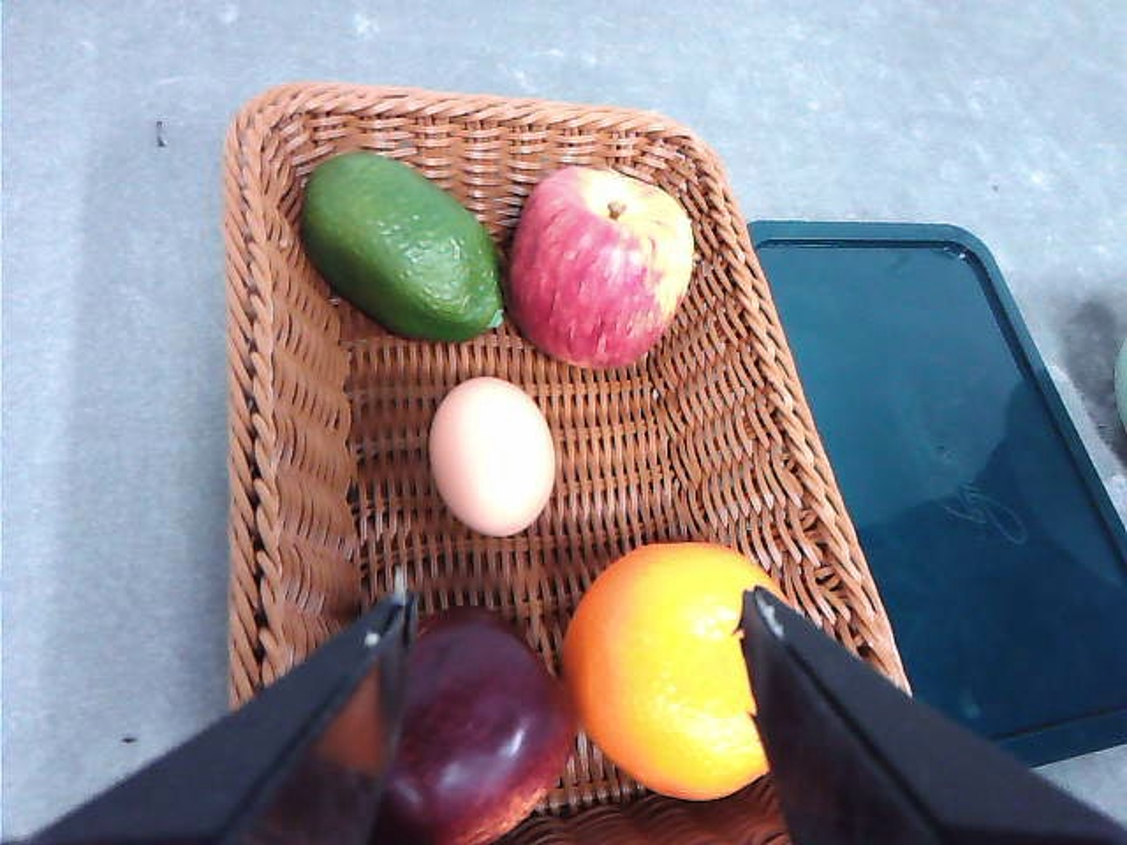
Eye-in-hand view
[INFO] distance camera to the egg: 27 cm.
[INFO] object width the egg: 4 cm.
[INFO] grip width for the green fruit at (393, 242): 5 cm.
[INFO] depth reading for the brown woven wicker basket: 33 cm.
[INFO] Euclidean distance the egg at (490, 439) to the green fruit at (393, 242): 8 cm.
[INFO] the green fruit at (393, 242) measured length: 9 cm.
